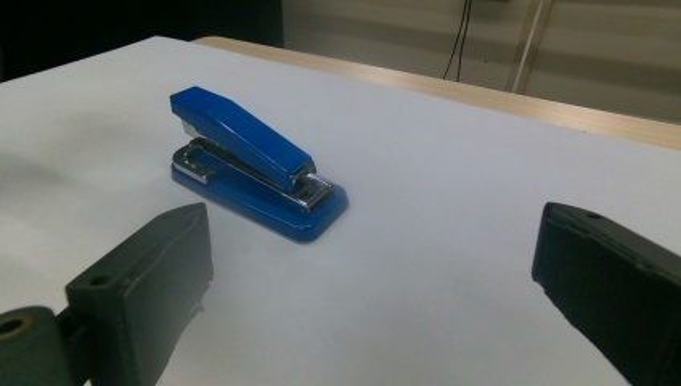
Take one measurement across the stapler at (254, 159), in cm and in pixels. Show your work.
Actual span ≈ 5.8 cm
Opposite edges: (230, 208), (270, 128)
Apparent span = √((270 − 230)² + (208 − 128)²) = 89 px
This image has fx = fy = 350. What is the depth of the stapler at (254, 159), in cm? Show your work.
Depth = focal length × actual span ÷ apparent span = 350 × 5.8 ÷ 89 = 22.8 cm
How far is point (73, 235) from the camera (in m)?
0.216
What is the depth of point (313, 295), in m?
0.179
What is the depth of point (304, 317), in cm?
16.9
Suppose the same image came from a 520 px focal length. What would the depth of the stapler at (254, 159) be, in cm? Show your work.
Depth = focal length × actual span ÷ apparent span = 520 × 5.8 ÷ 89 = 33.9 cm
